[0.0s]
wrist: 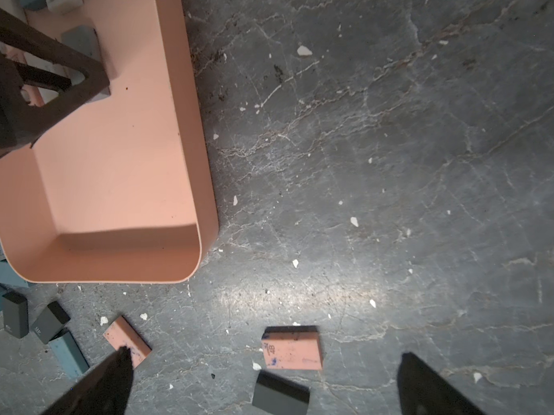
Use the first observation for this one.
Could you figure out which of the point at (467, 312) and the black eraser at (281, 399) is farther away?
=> The black eraser at (281, 399).
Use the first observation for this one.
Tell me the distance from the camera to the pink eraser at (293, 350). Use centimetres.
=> Approx. 20.6 cm.
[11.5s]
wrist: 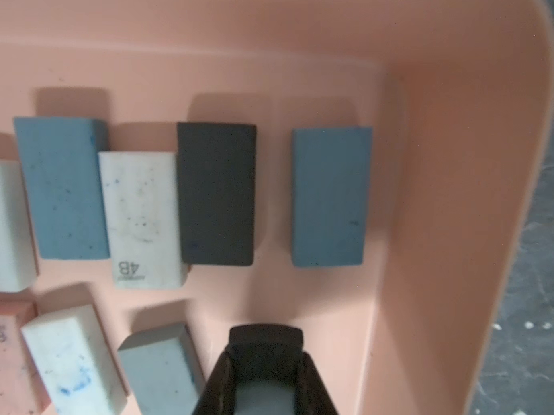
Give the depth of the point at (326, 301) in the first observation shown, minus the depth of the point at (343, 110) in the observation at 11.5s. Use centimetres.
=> 10.7 cm.
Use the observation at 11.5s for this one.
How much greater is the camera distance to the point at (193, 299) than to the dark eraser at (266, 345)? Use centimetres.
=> Approx. 2.8 cm.
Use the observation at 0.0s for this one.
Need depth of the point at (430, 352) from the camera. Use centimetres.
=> Approx. 19.1 cm.
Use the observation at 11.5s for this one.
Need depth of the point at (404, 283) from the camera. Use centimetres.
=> Approx. 9.9 cm.
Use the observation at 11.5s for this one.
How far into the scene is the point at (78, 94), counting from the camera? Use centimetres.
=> Approx. 8.8 cm.
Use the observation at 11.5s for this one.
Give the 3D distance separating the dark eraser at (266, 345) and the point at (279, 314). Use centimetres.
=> Approx. 3.2 cm.
